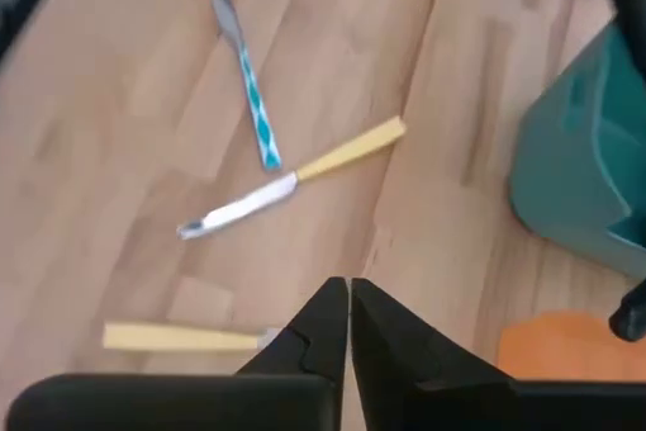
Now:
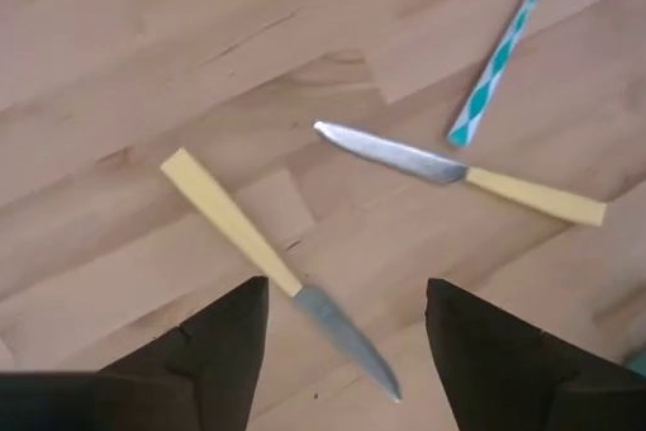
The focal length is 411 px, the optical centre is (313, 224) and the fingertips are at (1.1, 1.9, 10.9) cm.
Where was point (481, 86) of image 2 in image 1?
[258, 121]
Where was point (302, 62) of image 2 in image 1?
[138, 207]
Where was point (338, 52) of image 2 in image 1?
[155, 181]
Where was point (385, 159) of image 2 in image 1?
[243, 213]
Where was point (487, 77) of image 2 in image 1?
[256, 113]
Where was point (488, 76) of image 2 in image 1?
[256, 112]
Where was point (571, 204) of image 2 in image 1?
[380, 134]
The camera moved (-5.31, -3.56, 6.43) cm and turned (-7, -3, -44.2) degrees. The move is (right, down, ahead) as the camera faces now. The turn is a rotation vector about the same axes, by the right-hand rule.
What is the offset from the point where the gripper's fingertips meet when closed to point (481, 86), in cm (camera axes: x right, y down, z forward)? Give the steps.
Same point in image 1: (258, 121)
Lens distortion: small
Corrected for the turn = (258, 121) rotated by (7, 3, 44.2) degrees = (386, 69)
Parallax in x = 386 - 481 = -95 px
Pixels from centre = 386 - 313 = 73 px
Depth = (focal length * move right - pixels from centre * move ahead) / parallax = (411 * (-5.31) - 73 * 6.43) / (-95) = (-2182.41 - 469.39) / (-95) = -2651.8 / (-95) = 27.9 cm
Right of the camera = (x - centre x) * depth / focal length = (481 - 313) * 27.9 / 411 = 11.4 cm
Down from the camera = (y - centre y) * depth / focal length = (86 - 224) * 27.9 / 411 = -9.4 cm
Offset = (right, down, depth) - fingertips = (11.4, -9.4, 27.9) - (1.1, 1.9, 10.9) = (10.3, -11.3, 17.0) cm
Between the fingers? no
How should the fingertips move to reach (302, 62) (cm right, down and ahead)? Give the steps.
Same point in image 1: (138, 207)
Lens distortion: small
Corrected for the turn = (138, 207) rotated by (7, 3, 44.2) degrees = (236, 50)
Parallax in x = 236 - 302 = -66 px
Pixels from centre = 236 - 313 = -77 px
Depth = (focal length * move right - pixels from centre * move ahead) / parallax = (411 * (-5.31) - (-77) * 6.43) / (-66) = (-2182.41 - (-495.11)) / (-66) = -1687.3 / (-66) = 25.6 cm
Right of the camera = (x - centre x) * depth / focal length = (302 - 313) * 25.6 / 411 = -0.7 cm
Down from the camera = (y - centre y) * depth / focal length = (62 - 224) * 25.6 / 411 = -10.1 cm
Offset = (right, down, depth) - fingertips = (-0.7, -10.1, 25.6) - (1.1, 1.9, 10.9) = (-1.8, -12.0, 14.7) cm
Between the fingers? no
